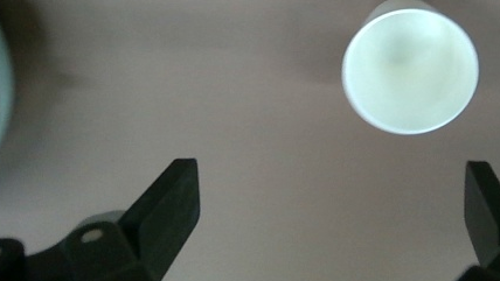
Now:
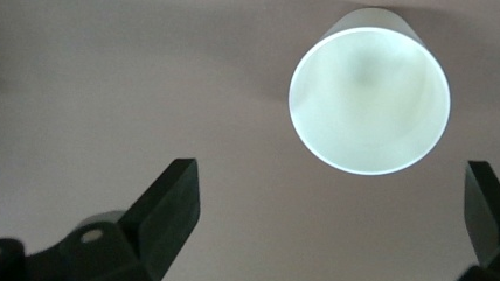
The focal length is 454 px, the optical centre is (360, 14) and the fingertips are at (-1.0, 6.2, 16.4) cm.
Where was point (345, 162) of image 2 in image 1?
[391, 125]
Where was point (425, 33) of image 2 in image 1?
[451, 14]
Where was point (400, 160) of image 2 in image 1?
[435, 121]
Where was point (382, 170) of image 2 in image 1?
[421, 129]
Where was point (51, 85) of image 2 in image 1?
[125, 80]
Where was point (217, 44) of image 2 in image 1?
[269, 37]
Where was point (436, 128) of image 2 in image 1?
[465, 94]
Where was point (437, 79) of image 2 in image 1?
[465, 53]
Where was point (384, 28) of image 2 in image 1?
[416, 12]
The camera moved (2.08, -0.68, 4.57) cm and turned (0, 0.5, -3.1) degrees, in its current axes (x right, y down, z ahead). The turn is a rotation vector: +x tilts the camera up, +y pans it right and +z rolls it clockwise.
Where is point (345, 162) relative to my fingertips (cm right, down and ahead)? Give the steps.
Same point in image 1: (391, 125)
Lens distortion: small
With the camera's turn undone = (391, 125) rotated by (0, -0.5, 3.1) degrees = (381, 126)
Shift in x = 381 − 345 = 36 px
Pixels from centre = 381 − 360 = 21 px
Depth = (focal length × move right − pixels from centre × move ahead) ÷ shift = (454 × 2.08 − 21 × 4.57) ÷ 36 = (944.32 − 95.97) ÷ 36 = 848.35 ÷ 36 = 23.6 cm
Right of the camera = (x − centre x) × depth ÷ focal length = (345 − 360) × 23.6 ÷ 454 = -0.8 cm
Down from the camera = (y − centre y) × depth ÷ focal length = (162 − 14) × 23.6 ÷ 454 = 7.7 cm
Offset = (right, down, depth) − fingertips = (-0.8, 7.7, 23.6) − (-1.0, 6.2, 16.4) = (0.2, 1.5, 7.2) cm
If I closed now, would that point be between the fingertips? no
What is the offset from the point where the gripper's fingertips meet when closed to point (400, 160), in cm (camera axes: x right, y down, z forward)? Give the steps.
Same point in image 1: (435, 121)
Lens distortion: small
With the camera's turn undone = (435, 121) rotated by (0, -0.5, 3.1) degrees = (425, 125)
Shift in y = 125 − 160 = -35 px
Pixels from centre = 125 − 14 = 111 px
Depth = (focal length × move down − pixels from centre × move ahead) ÷ shift = (454 × (-0.68) − 111 × 4.57) ÷ (-35) = (-308.72 − 507.27) ÷ (-35) = -815.99 ÷ (-35) = 23.3 cm
Right of the camera = (x − centre x) × depth ÷ focal length = (400 − 360) × 23.3 ÷ 454 = 2.1 cm
Down from the camera = (y − centre y) × depth ÷ focal length = (160 − 14) × 23.3 ÷ 454 = 7.5 cm
Offset = (right, down, depth) − fingertips = (2.1, 7.5, 23.3) − (-1.0, 6.2, 16.4) = (3.1, 1.3, 6.9) cm
If I closed now, would that point be between the fingertips? no
